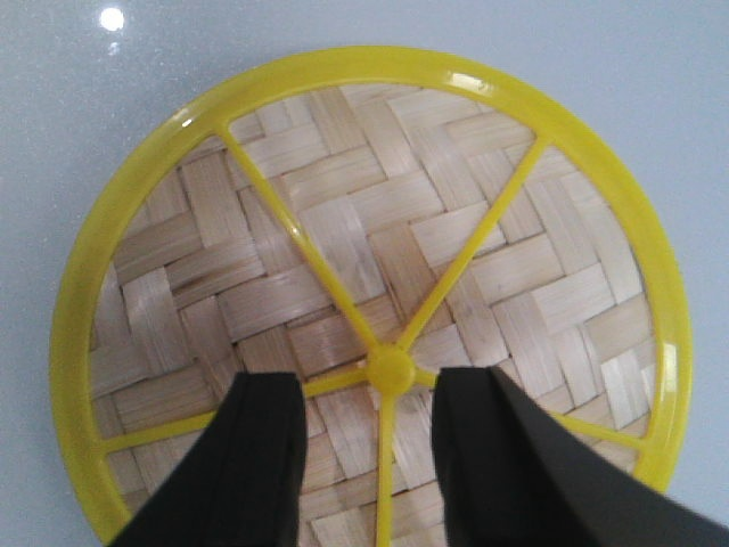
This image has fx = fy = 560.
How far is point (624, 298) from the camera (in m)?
0.198
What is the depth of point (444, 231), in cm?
18.4
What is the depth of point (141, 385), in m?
0.183
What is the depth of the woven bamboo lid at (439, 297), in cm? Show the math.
Actual size ~ 19.6 cm
Opposite edges: (93, 297), (658, 297)
Size in pixels = 658 - 93 = 565 px
Depth = focal length * actual size / size in pixels = 560 * 19.6 / 565 = 19.4 cm
